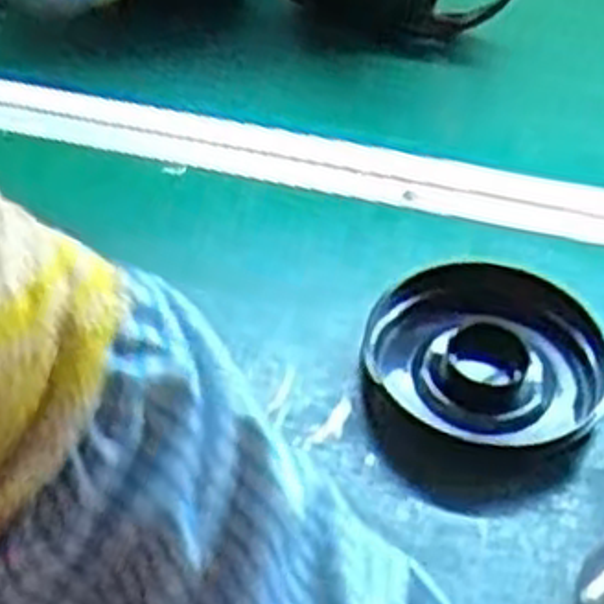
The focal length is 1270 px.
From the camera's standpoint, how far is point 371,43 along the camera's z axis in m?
0.884

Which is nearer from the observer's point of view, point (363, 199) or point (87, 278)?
point (87, 278)

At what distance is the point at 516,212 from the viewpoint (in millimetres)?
747

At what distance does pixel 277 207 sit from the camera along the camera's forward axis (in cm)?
72.5

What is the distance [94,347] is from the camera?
0.337 meters

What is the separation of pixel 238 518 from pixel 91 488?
43mm

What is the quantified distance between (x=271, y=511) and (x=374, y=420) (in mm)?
264

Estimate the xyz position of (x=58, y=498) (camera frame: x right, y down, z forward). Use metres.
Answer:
(-0.065, 0.052, 0.337)

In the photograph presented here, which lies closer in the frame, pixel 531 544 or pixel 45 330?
pixel 45 330

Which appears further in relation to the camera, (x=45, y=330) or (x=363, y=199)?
(x=363, y=199)

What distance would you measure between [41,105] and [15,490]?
0.489 metres

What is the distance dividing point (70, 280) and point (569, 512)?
335 mm

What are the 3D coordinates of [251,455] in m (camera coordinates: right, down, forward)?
(-0.014, 0.043, 0.358)

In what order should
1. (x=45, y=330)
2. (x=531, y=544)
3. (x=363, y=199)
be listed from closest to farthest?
(x=45, y=330) → (x=531, y=544) → (x=363, y=199)

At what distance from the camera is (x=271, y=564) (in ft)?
1.162

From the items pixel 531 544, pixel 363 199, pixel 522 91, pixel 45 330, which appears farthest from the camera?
pixel 522 91

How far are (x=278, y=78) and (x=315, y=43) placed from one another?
0.038 meters

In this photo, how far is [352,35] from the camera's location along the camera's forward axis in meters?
0.894

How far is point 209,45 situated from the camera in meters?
0.934

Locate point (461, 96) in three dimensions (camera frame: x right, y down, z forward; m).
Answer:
(0.109, -0.141, 0.869)

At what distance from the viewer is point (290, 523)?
1.178 feet

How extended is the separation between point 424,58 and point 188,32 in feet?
0.610

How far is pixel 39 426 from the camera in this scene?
1.058 feet
